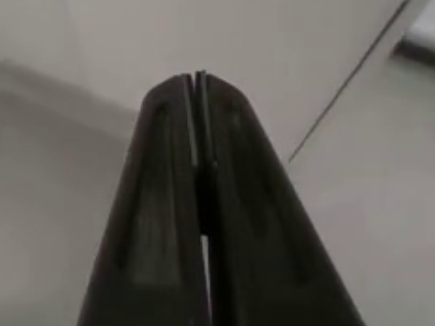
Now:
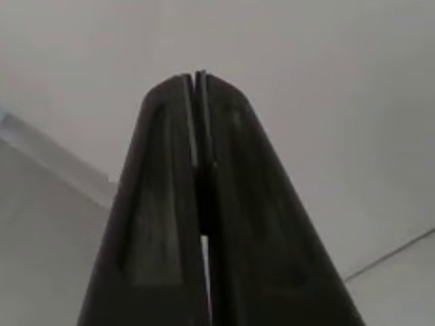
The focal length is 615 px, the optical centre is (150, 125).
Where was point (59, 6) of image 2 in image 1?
out of view
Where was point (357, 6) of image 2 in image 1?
out of view
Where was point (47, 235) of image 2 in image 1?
[26, 158]
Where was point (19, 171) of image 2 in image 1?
out of view
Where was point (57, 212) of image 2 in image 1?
[31, 135]
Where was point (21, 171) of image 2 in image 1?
out of view
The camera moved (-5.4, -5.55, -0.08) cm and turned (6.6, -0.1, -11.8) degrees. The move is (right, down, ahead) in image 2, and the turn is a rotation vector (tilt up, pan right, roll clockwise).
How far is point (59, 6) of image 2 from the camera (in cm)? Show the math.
Match in image 1: out of view, so can't triangulate
Depth ≈ 58.2 cm
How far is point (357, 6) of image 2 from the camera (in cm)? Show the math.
Match in image 1: out of view, so can't triangulate
Depth ≈ 38.9 cm
